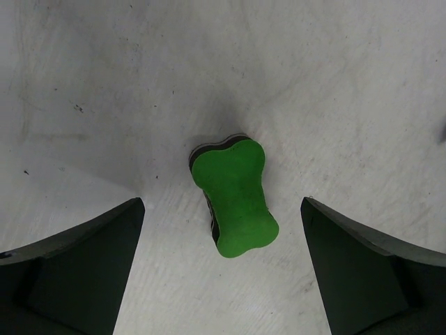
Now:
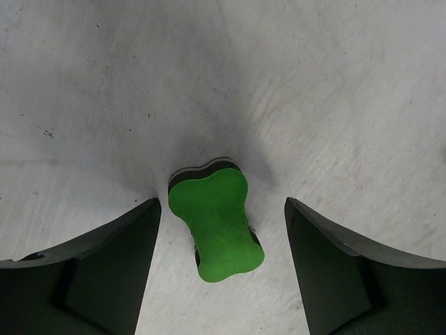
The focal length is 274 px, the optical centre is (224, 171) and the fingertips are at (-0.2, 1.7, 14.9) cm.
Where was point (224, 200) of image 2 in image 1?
[243, 171]
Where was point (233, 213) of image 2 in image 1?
[251, 184]
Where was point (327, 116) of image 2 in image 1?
[332, 95]
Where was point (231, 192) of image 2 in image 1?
[249, 163]
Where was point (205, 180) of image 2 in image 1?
[226, 151]
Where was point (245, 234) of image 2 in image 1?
[262, 206]
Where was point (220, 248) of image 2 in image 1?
[238, 221]
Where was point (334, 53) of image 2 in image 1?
[337, 37]
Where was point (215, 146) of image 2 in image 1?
[232, 122]
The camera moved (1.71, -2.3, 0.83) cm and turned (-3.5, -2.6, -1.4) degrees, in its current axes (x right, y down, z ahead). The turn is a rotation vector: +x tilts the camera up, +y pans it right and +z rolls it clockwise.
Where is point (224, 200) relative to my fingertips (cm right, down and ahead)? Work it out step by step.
Same point in image 1: (243, 171)
Lens distortion: small
With the camera's turn undone = (243, 171) rotated by (3.5, 2.6, 1.4) degrees = (256, 155)
Shift in y = 155 - 200 = -45 px
Pixels from centre = 155 - 171 = -16 px
Depth = (focal length * move down - pixels from centre * move ahead) / shift = (274 * (-2.3) - (-16) * 0.83) / (-45) = (-630.2 - (-13.28)) / (-45) = -616.92 / (-45) = 13.7 cm
Right of the camera = (x - centre x) * depth / focal length = (224 - 224) * 13.7 / 274 = 0.0 cm
Down from the camera = (y - centre y) * depth / focal length = (200 - 171) * 13.7 / 274 = 1.4 cm
From the fingertips = (right, down, depth) - fingertips = (0.0, 1.4, 13.7) - (-0.2, 1.7, 14.9) = (0.2, -0.3, -1.2) cm
Would the fingertips close on that exact spot? maybe
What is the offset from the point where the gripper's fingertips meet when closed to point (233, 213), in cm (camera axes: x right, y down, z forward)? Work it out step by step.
Same point in image 1: (251, 184)
Lens distortion: small
With the camera's turn undone = (251, 184) rotated by (3.5, 2.6, 1.4) degrees = (263, 168)
Shift in y = 168 - 213 = -45 px
Pixels from centre = 168 - 171 = -3 px
Depth = (focal length * move down - pixels from centre * move ahead) / shift = (274 * (-2.3) - (-3) * 0.83) / (-45) = (-630.2 - (-2.49)) / (-45) = -627.71 / (-45) = 13.9 cm
Right of the camera = (x - centre x) * depth / focal length = (233 - 224) * 13.9 / 274 = 0.5 cm
Down from the camera = (y - centre y) * depth / focal length = (213 - 171) * 13.9 / 274 = 2.1 cm
From the fingertips = (right, down, depth) - fingertips = (0.5, 2.1, 13.9) - (-0.2, 1.7, 14.9) = (0.7, 0.4, -1.0) cm
Would the fingertips close on that exact spot? yes
